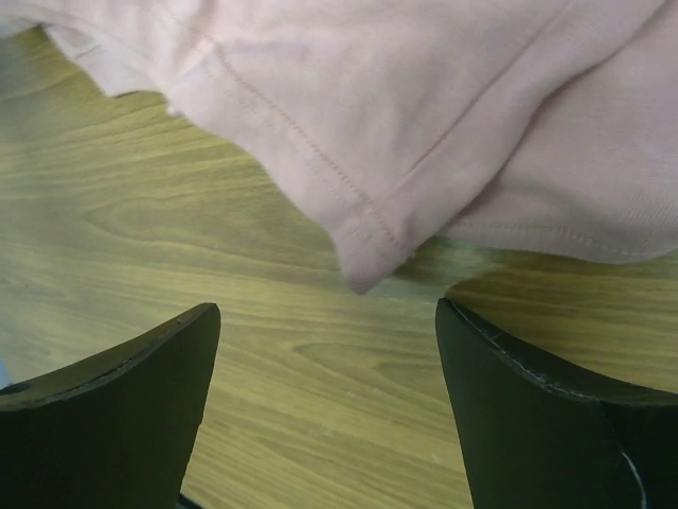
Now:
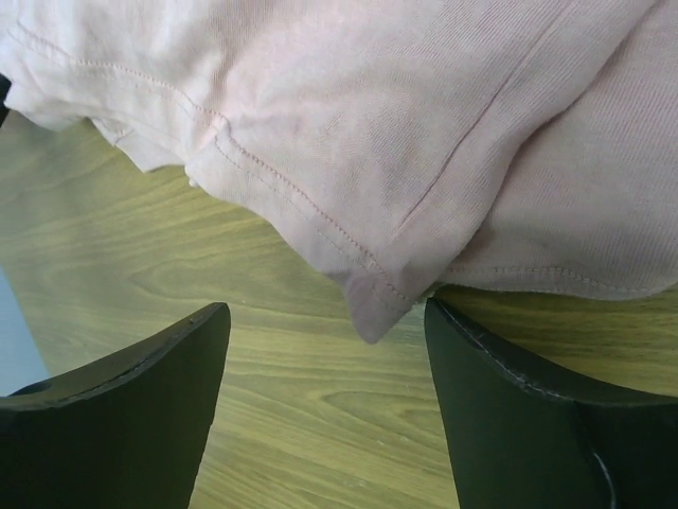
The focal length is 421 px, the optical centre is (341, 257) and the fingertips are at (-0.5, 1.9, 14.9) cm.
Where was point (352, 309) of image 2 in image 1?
[344, 259]
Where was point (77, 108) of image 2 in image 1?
[30, 11]
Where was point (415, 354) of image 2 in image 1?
[398, 308]
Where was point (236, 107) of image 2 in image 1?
[229, 29]
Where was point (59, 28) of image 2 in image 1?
out of view
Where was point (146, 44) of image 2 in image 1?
out of view
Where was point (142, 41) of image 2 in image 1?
out of view
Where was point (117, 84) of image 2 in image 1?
out of view
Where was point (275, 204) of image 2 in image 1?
[269, 140]
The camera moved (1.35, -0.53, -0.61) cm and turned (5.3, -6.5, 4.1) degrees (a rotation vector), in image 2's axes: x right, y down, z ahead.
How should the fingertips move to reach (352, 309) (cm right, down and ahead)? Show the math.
In image 1: (344, 259)
Lens distortion: small
Corrected for the turn = (344, 259) rotated by (-5.3, 6.5, -4.1) degrees = (394, 296)
Parallax in x = 394 - 352 = 42 px
Pixels from centre = 394 - 341 = 53 px
Depth = (focal length * move right - pixels from centre * move ahead) / parallax = (421 * 1.35 - 53 * (-0.61)) / 42 = (568.35 - (-32.33)) / 42 = 600.68 / 42 = 14.3 cm
Right of the camera = (x - centre x) * depth / focal length = (352 - 341) * 14.3 / 421 = 0.4 cm
Down from the camera = (y - centre y) * depth / focal length = (309 - 257) * 14.3 / 421 = 1.8 cm
Offset = (right, down, depth) - fingertips = (0.4, 1.8, 14.3) - (-0.5, 1.9, 14.9) = (0.9, -0.1, -0.6) cm
Between the fingers? yes
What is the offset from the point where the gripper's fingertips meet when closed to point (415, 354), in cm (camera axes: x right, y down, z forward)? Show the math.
In image 1: (398, 308)
Lens distortion: small
Corrected for the turn = (398, 308) rotated by (-5.3, 6.5, -4.1) degrees = (454, 344)
Parallax in x = 454 - 415 = 39 px
Pixels from centre = 454 - 341 = 113 px
Depth = (focal length * move right - pixels from centre * move ahead) / parallax = (421 * 1.35 - 113 * (-0.61)) / 39 = (568.35 - (-68.93)) / 39 = 637.28 / 39 = 16.3 cm
Right of the camera = (x - centre x) * depth / focal length = (415 - 341) * 16.3 / 421 = 2.9 cm
Down from the camera = (y - centre y) * depth / focal length = (354 - 257) * 16.3 / 421 = 3.8 cm
Offset = (right, down, depth) - fingertips = (2.9, 3.8, 16.3) - (-0.5, 1.9, 14.9) = (3.4, 1.9, 1.4) cm
Between the fingers? no
